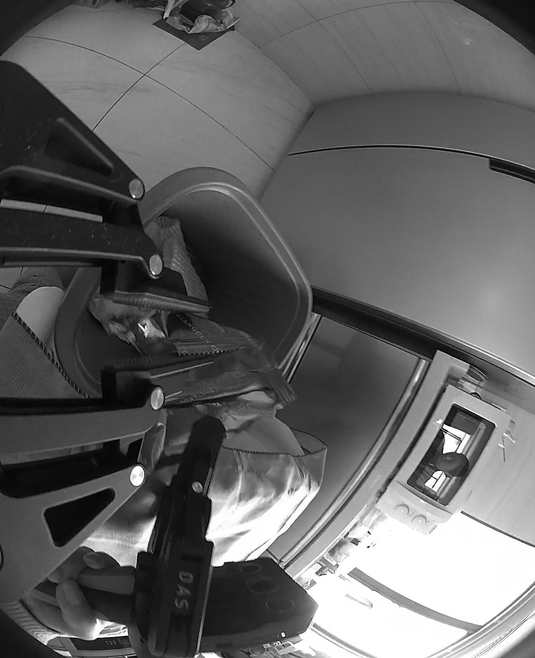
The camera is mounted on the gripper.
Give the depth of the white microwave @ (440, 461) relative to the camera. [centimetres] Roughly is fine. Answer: around 53 cm
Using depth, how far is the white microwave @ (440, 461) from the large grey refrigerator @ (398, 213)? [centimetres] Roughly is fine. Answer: around 68 cm
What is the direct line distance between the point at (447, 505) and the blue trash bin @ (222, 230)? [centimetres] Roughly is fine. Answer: around 84 cm
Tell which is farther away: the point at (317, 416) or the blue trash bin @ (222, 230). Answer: the point at (317, 416)
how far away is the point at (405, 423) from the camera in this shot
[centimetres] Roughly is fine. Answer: around 47 cm
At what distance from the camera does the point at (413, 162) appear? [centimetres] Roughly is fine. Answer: around 49 cm
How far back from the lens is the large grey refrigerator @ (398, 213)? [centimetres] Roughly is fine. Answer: around 50 cm
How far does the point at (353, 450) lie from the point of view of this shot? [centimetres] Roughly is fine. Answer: around 53 cm
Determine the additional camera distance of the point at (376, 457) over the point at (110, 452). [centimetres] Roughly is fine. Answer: around 44 cm
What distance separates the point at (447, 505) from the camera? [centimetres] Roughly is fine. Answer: around 45 cm
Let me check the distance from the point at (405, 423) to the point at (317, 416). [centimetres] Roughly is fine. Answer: around 23 cm
